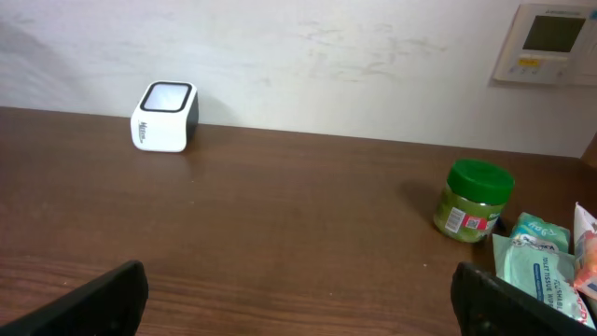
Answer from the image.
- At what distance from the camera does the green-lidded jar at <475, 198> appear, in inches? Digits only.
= 13.4
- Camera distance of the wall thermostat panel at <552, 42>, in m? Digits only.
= 0.522
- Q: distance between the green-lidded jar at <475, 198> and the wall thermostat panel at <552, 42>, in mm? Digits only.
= 394
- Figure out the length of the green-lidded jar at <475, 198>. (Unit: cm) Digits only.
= 10.0
